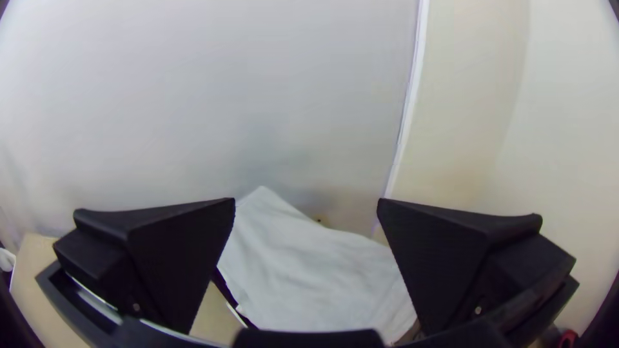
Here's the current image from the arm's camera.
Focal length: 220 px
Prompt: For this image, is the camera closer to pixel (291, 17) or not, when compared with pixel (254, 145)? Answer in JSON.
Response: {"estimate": true}

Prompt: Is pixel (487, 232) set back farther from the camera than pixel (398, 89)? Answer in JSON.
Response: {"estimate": false}

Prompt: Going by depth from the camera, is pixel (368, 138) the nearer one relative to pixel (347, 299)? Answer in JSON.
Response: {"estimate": false}

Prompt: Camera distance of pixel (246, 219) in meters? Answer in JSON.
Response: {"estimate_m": 0.34}

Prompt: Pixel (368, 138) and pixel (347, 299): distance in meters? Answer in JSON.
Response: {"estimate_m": 0.42}

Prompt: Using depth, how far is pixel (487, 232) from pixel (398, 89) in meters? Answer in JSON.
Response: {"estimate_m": 0.55}

